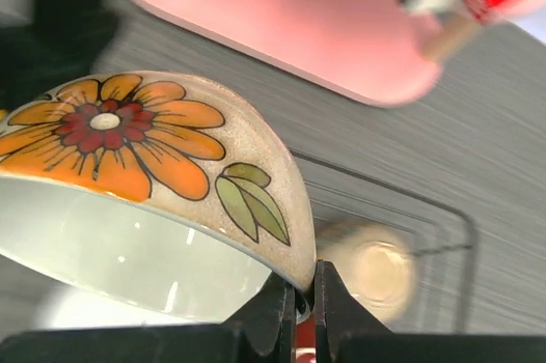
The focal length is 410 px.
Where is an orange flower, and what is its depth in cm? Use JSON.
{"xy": [113, 136], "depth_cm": 9.5}
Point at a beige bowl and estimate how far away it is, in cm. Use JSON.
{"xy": [372, 258], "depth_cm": 36.6}
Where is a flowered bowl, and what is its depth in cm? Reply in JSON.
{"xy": [141, 188], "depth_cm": 8.7}
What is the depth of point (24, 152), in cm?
8.7
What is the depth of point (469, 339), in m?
0.03
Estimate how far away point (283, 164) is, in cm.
12.2
